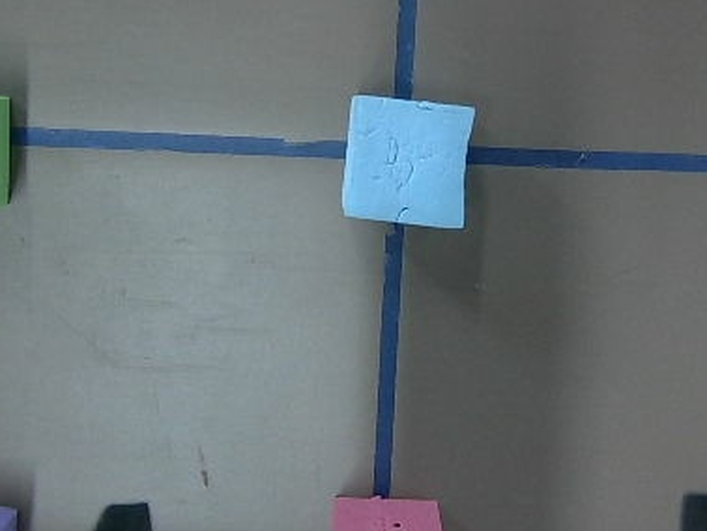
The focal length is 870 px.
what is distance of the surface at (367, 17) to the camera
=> 49.8 cm.
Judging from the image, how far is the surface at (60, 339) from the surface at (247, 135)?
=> 17.3 cm.
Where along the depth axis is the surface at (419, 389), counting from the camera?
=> 54.1 cm.
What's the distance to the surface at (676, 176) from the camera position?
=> 51.3 cm.
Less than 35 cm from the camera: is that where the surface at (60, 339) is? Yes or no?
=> No.
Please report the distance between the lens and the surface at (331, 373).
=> 54.1 cm.
